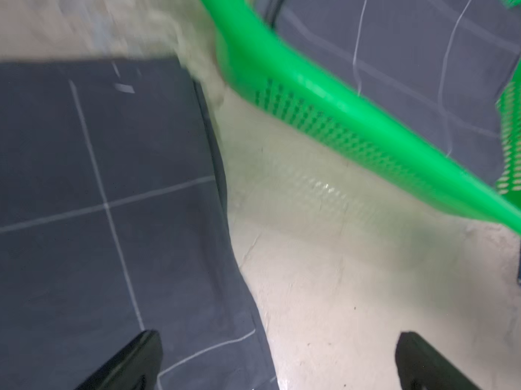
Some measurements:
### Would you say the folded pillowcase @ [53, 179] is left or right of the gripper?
left

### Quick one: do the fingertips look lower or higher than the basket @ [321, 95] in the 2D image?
lower

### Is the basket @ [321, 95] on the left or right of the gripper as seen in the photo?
right

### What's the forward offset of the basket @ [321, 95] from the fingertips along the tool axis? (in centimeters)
5.0 cm

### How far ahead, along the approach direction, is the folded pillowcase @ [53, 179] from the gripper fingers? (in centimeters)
6.5 cm

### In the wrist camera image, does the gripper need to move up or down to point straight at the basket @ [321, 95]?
up

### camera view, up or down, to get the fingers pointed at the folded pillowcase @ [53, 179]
up

